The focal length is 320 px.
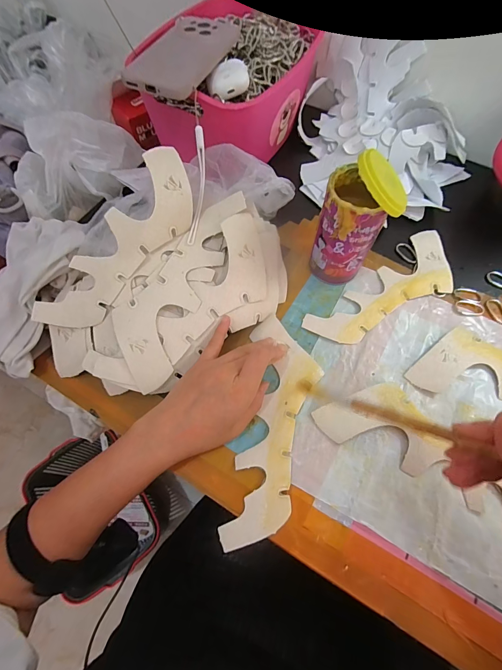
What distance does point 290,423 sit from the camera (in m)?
0.323

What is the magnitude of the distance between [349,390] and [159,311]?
21.9 cm

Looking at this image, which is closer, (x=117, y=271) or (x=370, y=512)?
(x=370, y=512)

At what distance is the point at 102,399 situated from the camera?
0.338m

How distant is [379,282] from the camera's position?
15.61 inches

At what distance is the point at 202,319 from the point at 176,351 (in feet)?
0.145

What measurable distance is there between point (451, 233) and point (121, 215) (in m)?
0.503

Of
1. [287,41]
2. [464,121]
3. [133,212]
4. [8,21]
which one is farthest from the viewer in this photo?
[8,21]

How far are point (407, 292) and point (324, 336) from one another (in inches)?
4.74

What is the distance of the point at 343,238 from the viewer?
32.3cm

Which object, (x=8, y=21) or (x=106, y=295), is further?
(x=8, y=21)

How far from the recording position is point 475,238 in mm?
501

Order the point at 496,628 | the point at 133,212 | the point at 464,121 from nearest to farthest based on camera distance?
the point at 496,628 → the point at 133,212 → the point at 464,121

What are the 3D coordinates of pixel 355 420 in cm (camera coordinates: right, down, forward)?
(10.4, 8.5, 31.7)

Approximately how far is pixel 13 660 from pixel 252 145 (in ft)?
1.829

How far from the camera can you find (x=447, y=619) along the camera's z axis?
0.857ft

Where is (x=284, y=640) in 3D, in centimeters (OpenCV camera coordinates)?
(3.6, 32.5, 33.8)

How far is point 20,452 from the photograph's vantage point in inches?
40.71

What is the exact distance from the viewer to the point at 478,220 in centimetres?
49.9

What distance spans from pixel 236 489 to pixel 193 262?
23.6 centimetres

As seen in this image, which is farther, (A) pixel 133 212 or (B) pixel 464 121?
(B) pixel 464 121

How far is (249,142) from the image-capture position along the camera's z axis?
41.6 cm

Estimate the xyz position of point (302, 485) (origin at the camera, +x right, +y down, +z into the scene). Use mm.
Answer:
(49, 142, 301)
